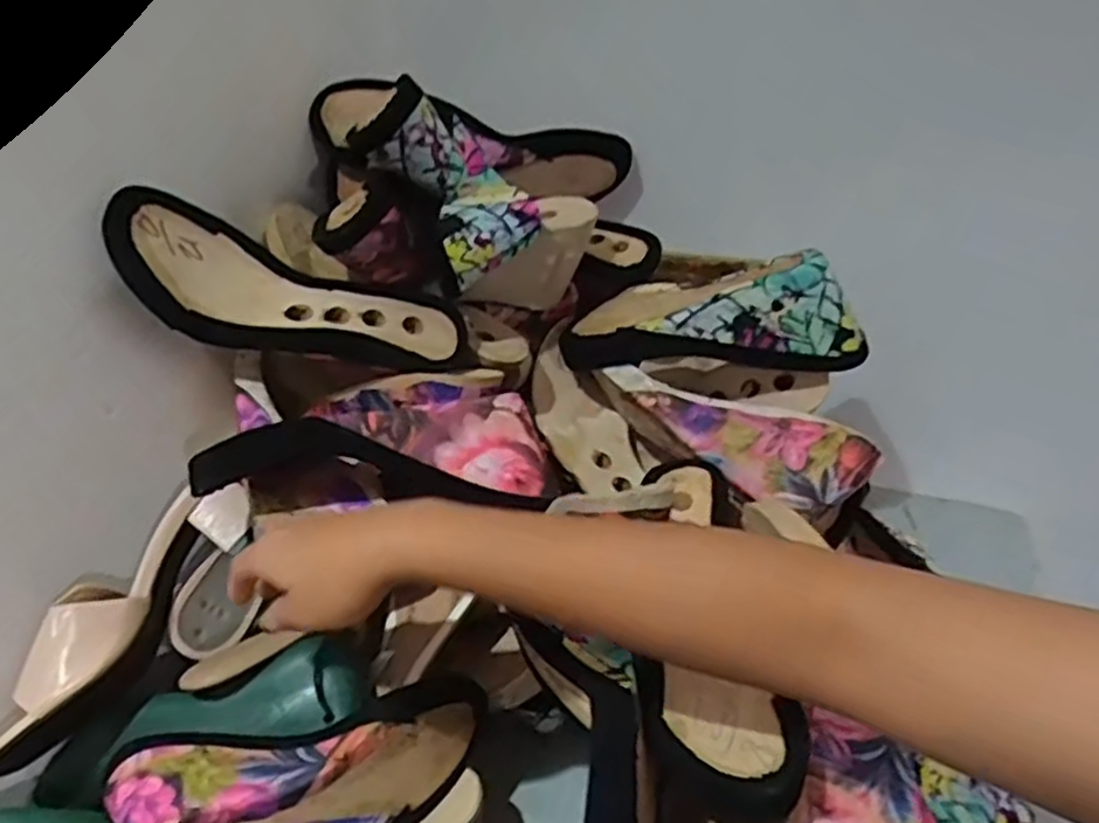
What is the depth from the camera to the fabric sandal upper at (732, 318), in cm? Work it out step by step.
Edge pixels: (560, 340), (867, 340)
True size across the view ≈ 23.9 cm
Apparent size = 867 - 560 = 307 px
Focal length ≈ 780 px
Distance = focal length × true size / apparent size = 780 × 23.9 / 307 = 60.7 cm
